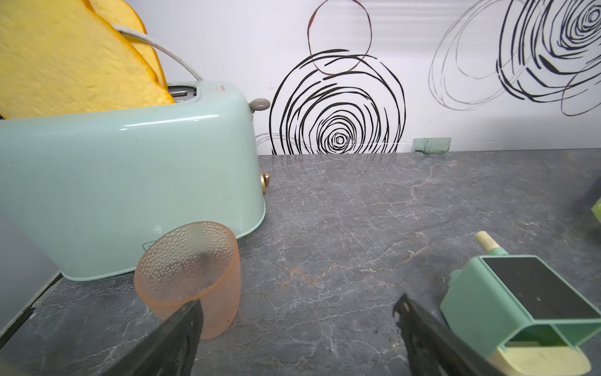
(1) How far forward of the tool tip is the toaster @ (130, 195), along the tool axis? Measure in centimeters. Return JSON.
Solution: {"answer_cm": 10.4}
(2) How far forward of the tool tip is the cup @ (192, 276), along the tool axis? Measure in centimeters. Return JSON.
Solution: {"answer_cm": 9.0}
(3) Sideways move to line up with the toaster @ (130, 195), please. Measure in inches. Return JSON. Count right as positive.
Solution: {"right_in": -6.0}
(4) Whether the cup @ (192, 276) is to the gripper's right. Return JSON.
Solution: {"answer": false}
